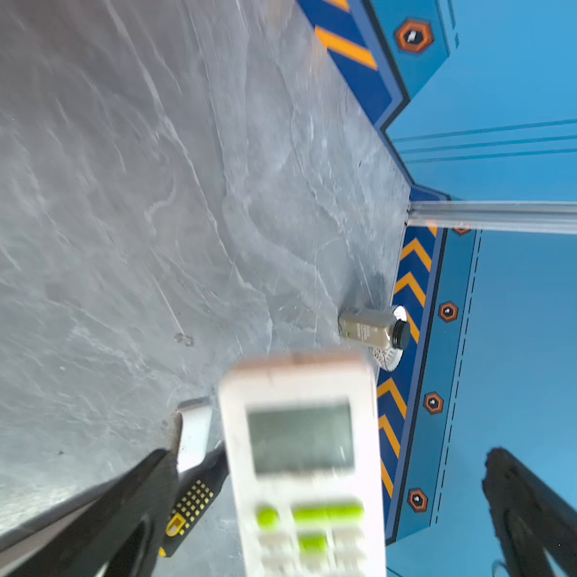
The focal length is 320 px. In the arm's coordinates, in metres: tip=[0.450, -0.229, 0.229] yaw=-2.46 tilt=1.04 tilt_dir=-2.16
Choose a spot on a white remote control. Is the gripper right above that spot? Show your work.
White remote control: at (300, 409)
Spot straight below the gripper: (246, 431)
Gap right in the image: about 0.011 m
Gap up in the image: about 0.006 m
Image right, in the arm's axes = (cos(yaw), sin(yaw)) = (cos(-2.46), sin(-2.46)) = (-0.777, -0.630)
Image up, in the arm's axes = (-sin(yaw), cos(yaw)) = (0.630, -0.777)
Move = gap right * image right + gap up * image up = 0.011 * (-0.777, -0.630) + 0.006 * (0.630, -0.777) = (-0.005, -0.012) m
New position = tip + move = (0.450, -0.229) + (-0.005, -0.012) = (0.445, -0.241) m
Length of the move = sqrt((-0.005)^2 + (-0.012)^2) = 0.013 m
Lined up (within 0.02 m)? 0.013 < 0.02, so yes
